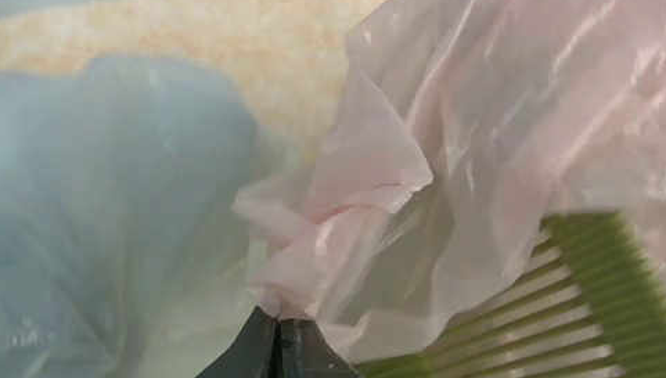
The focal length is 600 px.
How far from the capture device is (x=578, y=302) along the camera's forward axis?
155 millimetres

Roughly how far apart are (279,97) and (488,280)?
0.382 meters

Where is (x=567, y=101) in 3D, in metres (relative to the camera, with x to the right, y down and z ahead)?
(0.055, -0.020, 0.148)

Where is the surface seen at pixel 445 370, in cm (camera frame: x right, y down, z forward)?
(3.7, 6.1, 19.9)

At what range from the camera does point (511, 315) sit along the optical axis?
17.2 cm

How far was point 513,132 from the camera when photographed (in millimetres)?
148

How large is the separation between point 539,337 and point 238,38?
418 millimetres

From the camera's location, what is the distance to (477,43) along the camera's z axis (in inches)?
6.26

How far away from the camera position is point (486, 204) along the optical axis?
0.150 m

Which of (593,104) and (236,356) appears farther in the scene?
(593,104)

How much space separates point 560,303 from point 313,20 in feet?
1.511

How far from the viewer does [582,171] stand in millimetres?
148

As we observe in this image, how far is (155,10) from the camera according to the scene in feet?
1.625

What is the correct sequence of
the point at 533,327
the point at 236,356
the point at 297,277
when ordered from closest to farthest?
1. the point at 236,356
2. the point at 297,277
3. the point at 533,327

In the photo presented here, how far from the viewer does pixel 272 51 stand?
1.741 feet

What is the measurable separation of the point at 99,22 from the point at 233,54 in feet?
0.361

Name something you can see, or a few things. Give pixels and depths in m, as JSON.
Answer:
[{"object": "pink bag", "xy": [543, 97], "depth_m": 0.149}]

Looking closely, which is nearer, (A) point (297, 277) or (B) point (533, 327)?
(A) point (297, 277)
